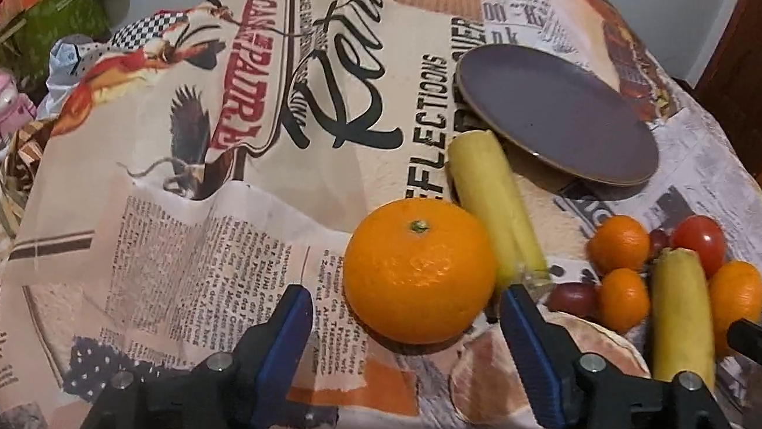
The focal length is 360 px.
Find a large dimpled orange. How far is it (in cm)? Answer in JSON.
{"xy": [419, 269], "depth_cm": 13.4}
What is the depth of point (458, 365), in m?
0.140
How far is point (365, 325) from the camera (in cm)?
15.3
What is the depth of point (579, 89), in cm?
32.0
